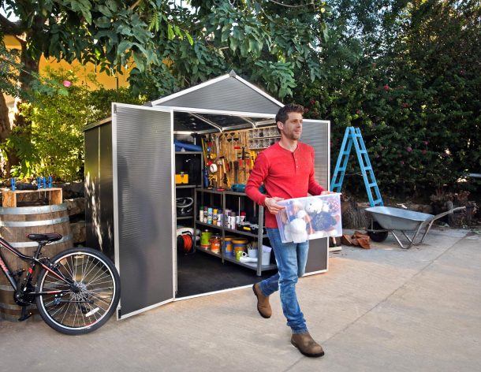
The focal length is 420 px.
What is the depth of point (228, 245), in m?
6.42
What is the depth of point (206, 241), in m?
7.02
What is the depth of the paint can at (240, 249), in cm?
621.5
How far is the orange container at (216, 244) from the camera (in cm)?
669.9
